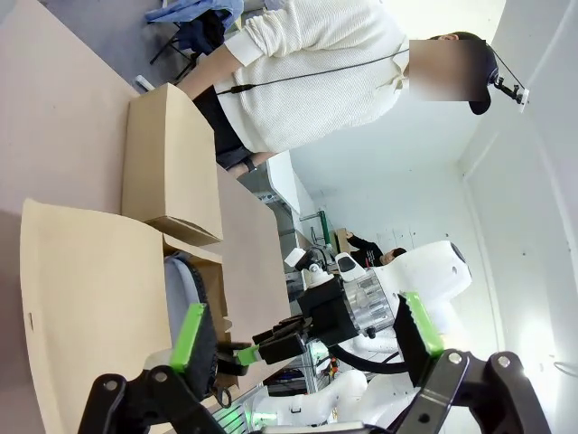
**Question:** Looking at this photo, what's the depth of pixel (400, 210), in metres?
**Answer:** Looks like 3.784 m.

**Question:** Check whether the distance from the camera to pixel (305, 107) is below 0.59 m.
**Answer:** No

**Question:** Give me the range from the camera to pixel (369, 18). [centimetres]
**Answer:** Roughly 69.9 cm.

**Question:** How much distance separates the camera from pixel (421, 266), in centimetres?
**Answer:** It's 41.5 cm away.

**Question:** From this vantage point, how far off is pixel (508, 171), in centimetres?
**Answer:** It's about 271.2 cm away.

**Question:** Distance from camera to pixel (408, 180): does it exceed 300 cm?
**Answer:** Yes

